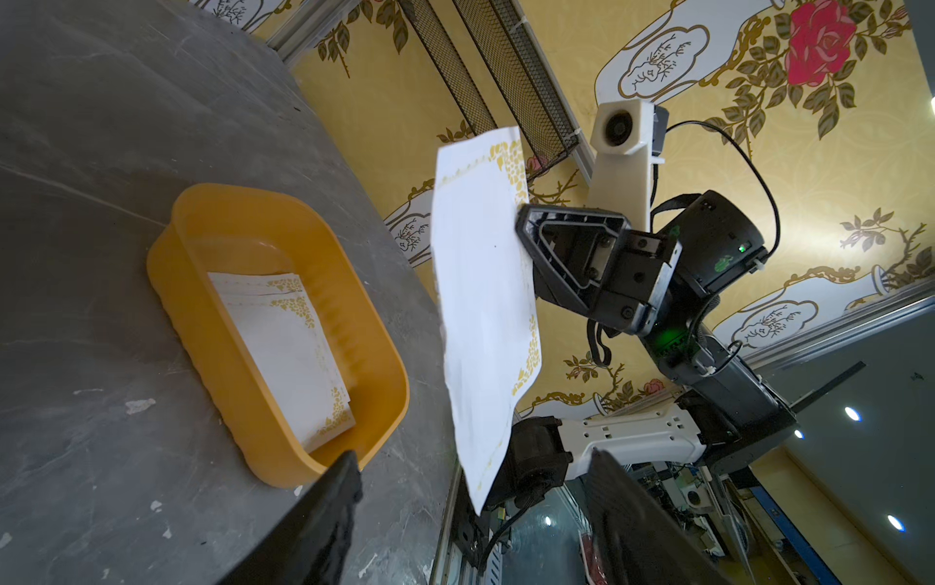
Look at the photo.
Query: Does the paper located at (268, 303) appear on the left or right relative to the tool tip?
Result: left
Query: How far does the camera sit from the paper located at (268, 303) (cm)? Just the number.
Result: 31.4
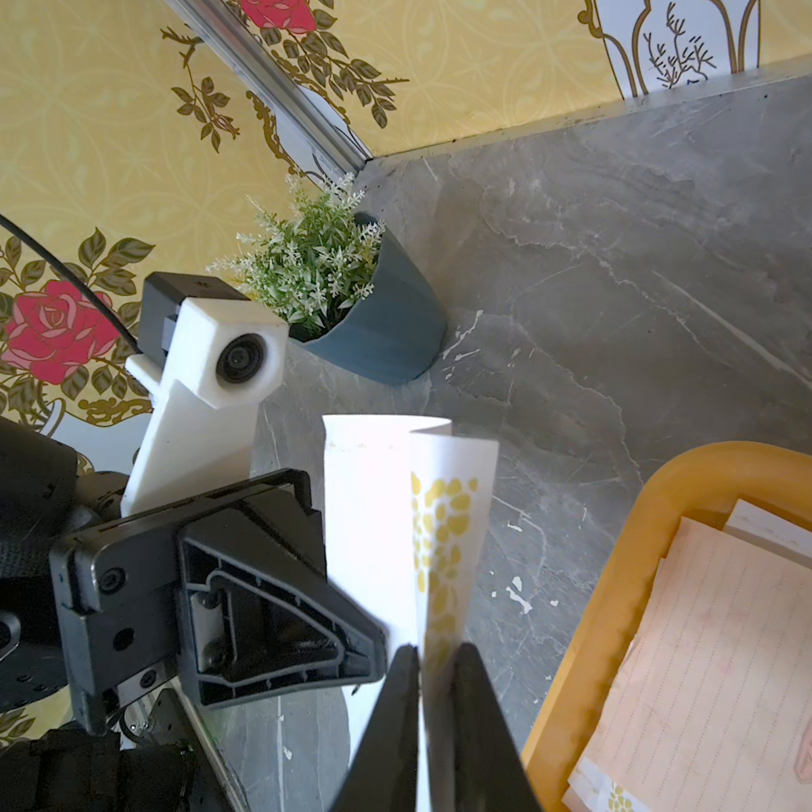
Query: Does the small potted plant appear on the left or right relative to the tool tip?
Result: left
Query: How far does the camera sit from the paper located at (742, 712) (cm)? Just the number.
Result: 21.7
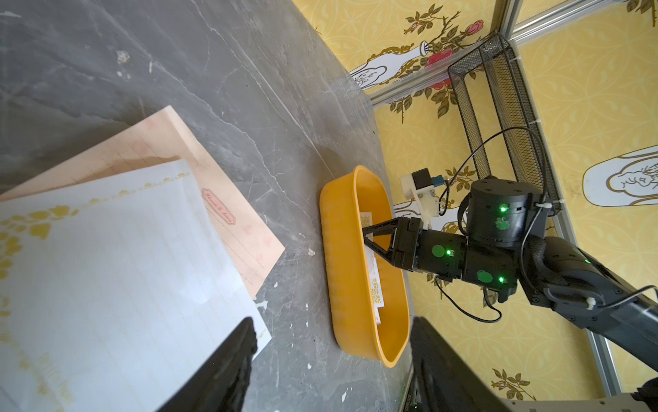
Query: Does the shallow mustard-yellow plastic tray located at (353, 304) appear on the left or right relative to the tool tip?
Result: right
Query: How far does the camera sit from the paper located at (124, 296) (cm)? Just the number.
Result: 11.9
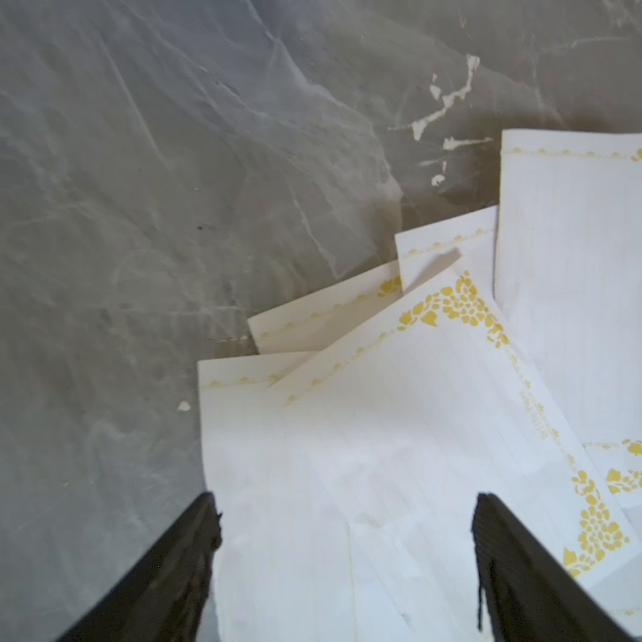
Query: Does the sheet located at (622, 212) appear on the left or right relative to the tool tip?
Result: right
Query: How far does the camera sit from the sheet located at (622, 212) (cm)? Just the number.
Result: 16.2
